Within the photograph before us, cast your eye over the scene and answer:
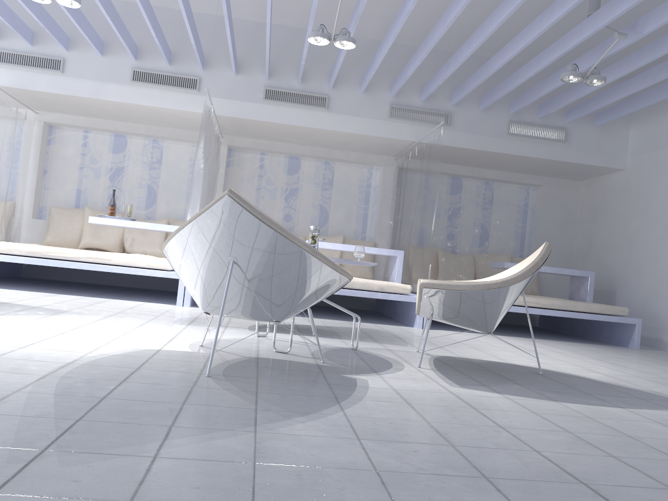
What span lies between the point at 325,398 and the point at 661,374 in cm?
284

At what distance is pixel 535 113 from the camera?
6.70 metres

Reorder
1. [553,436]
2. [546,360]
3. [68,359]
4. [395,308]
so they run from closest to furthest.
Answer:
[553,436] → [68,359] → [546,360] → [395,308]

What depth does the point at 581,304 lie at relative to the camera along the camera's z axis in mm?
5646

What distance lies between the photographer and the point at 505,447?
5.62 feet

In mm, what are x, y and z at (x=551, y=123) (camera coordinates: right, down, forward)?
(2525, -1473, 6715)

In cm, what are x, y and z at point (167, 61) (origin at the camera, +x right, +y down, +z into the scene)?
(-174, -198, 606)

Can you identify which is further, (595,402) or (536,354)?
(536,354)

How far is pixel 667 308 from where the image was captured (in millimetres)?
5895

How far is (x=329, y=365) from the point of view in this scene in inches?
112

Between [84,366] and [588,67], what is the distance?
4.71 meters

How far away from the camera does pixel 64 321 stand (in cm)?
344

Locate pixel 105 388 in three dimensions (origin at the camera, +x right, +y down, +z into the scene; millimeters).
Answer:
(-760, 459, 1924)

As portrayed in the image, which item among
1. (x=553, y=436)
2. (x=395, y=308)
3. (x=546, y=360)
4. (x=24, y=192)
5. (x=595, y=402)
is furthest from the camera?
(x=24, y=192)

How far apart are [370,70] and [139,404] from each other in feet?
15.6

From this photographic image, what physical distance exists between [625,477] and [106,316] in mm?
3275

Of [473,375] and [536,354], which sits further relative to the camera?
[536,354]

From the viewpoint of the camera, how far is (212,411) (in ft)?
5.81

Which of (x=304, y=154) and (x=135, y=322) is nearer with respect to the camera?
(x=135, y=322)

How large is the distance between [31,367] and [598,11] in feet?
14.4

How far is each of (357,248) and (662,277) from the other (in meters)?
4.23

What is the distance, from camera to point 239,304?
2.55m

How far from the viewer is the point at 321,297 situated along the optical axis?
2.67m
